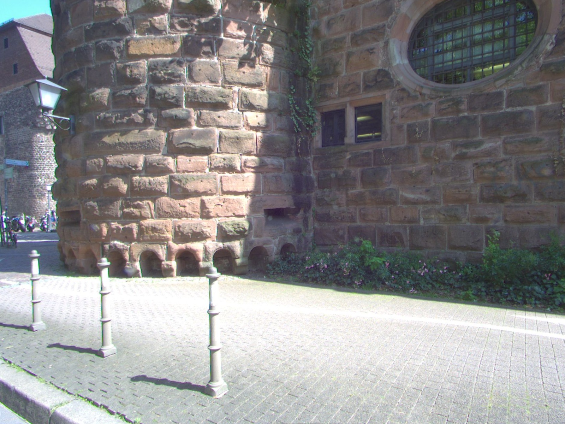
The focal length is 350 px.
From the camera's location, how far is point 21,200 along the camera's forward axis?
3808 centimetres

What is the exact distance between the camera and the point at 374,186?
23.8 feet

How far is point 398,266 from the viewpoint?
6.11 meters

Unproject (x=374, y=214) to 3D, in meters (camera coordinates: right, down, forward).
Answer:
(1.95, 0.05, 7.24)

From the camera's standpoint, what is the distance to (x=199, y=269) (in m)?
7.04

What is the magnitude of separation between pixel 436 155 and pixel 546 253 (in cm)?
246

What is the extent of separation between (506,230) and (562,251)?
34.2 inches

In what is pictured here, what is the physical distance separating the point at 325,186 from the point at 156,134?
3.63 meters

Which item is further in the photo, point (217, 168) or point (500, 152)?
point (217, 168)

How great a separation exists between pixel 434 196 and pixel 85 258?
7.29 metres

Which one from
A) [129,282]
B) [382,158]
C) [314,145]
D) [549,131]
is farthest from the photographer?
[314,145]

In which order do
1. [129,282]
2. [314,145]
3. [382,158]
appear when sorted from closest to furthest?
[129,282] < [382,158] < [314,145]

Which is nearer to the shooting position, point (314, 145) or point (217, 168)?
point (217, 168)

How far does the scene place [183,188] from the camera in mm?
6848

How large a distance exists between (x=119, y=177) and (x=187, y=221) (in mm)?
1567

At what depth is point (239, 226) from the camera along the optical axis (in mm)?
7011

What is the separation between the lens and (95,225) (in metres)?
7.27

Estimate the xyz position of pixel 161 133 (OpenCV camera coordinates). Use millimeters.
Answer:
(-2325, -1463, 6902)

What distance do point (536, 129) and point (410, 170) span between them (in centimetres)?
218

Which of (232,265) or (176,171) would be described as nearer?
(176,171)

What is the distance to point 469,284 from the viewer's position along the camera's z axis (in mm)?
5864

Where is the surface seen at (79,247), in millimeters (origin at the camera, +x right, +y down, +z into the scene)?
(-4243, 714, 7564)

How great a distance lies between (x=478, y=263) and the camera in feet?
20.1
